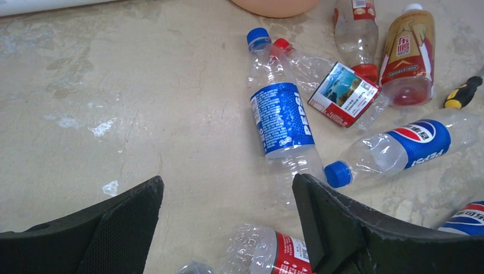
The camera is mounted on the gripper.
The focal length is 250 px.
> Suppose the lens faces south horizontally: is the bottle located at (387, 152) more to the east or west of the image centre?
West.
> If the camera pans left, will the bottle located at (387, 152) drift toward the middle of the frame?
No.
